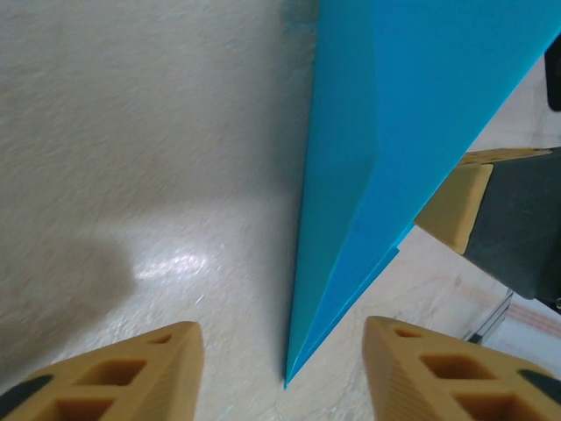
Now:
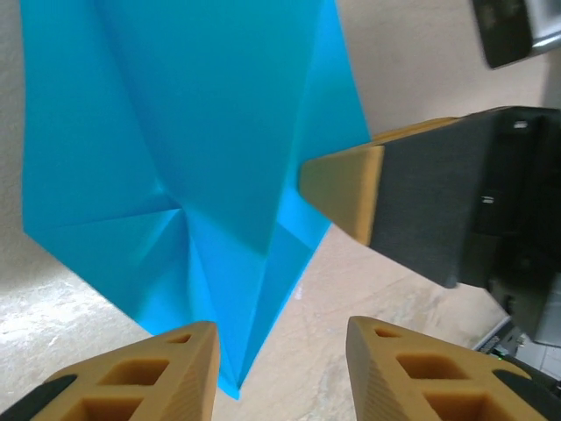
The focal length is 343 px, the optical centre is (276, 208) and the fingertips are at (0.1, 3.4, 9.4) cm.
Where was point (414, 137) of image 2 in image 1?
[520, 160]
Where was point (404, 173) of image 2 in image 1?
[506, 191]
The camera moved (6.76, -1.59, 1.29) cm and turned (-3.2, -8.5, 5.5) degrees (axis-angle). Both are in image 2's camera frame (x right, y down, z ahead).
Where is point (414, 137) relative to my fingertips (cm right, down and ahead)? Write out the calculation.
Same point in image 1: (520, 160)
Lens distortion: small
With the camera's turn undone = (520, 160) rotated by (3.2, 8.5, -5.5) degrees = (602, 103)
Shift in x = 602 - 414 = 188 px
Pixels from centre = 602 - 276 = 326 px
Depth = (focal length * move right - pixels from centre * move ahead) / shift = (343 * 6.76 - 326 * 1.29) / 188 = (2318.68 - 420.54) / 188 = 1898.14 / 188 = 10.1 cm
Right of the camera = (x - centre x) * depth / focal length = (414 - 276) * 10.1 / 343 = 4.1 cm
Down from the camera = (y - centre y) * depth / focal length = (137 - 208) * 10.1 / 343 = -2.1 cm
From the fingertips = (right, down, depth) - fingertips = (4.1, -2.1, 10.1) - (0.1, 3.4, 9.4) = (4.0, -5.5, 0.7) cm
Between the fingers? no
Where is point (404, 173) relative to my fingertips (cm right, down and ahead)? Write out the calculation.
Same point in image 1: (506, 191)
Lens distortion: small
With the camera's turn undone = (506, 191) rotated by (3.2, 8.5, -5.5) degrees = (586, 141)
Shift in x = 586 - 404 = 182 px
Pixels from centre = 586 - 276 = 310 px
Depth = (focal length * move right - pixels from centre * move ahead) / shift = (343 * 6.76 - 310 * 1.29) / 182 = (2318.68 - 399.9) / 182 = 1918.78 / 182 = 10.5 cm
Right of the camera = (x - centre x) * depth / focal length = (404 - 276) * 10.5 / 343 = 3.9 cm
Down from the camera = (y - centre y) * depth / focal length = (173 - 208) * 10.5 / 343 = -1.1 cm
From the fingertips = (right, down, depth) - fingertips = (3.9, -1.1, 10.5) - (0.1, 3.4, 9.4) = (3.8, -4.5, 1.1) cm
Between the fingers? no
